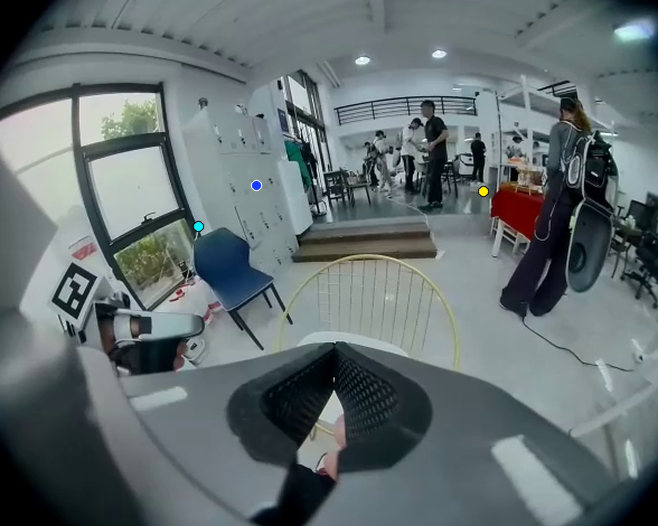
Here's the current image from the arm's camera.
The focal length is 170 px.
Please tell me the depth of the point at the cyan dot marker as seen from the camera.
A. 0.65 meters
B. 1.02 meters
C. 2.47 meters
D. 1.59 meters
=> D. 1.59 meters
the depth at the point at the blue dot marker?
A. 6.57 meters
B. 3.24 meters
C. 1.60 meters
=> C. 1.60 meters
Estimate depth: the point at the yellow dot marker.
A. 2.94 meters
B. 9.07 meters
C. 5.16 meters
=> A. 2.94 meters
